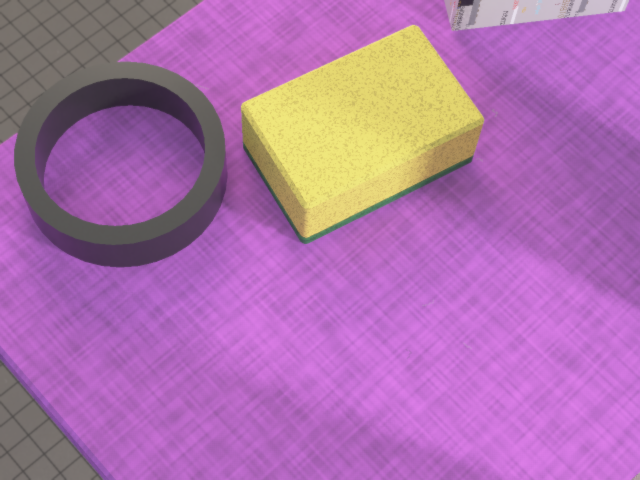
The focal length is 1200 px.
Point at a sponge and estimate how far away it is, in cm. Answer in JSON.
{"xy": [360, 132], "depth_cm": 52.8}
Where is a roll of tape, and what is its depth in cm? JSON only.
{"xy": [97, 97], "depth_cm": 56.2}
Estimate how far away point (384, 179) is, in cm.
52.9
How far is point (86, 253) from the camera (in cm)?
52.9
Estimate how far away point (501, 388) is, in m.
0.519
